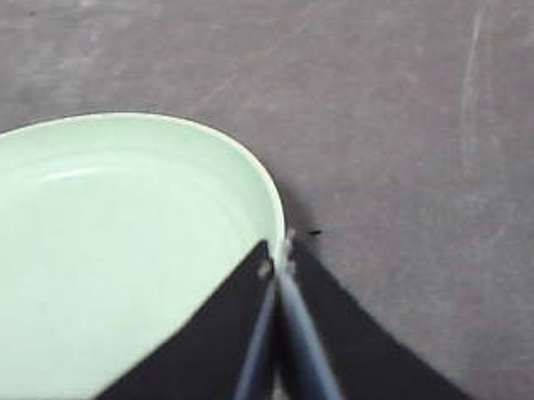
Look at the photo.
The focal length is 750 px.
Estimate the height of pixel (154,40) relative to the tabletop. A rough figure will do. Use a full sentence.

Measured up from the tabletop, pixel (154,40) is at 0 mm.

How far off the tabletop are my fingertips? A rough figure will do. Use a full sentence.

To bring its tips level with the tabletop, the hand must descend 121 mm.

